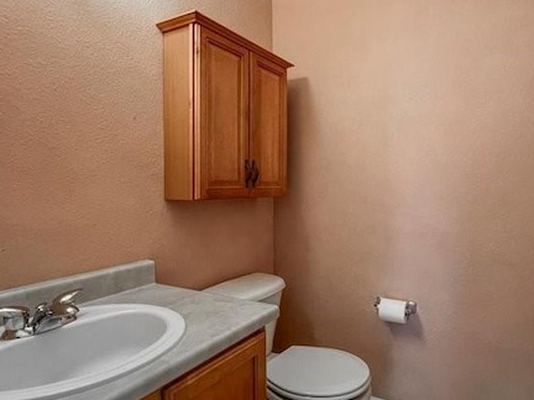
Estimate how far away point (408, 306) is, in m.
1.687
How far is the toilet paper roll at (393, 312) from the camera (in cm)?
167.0
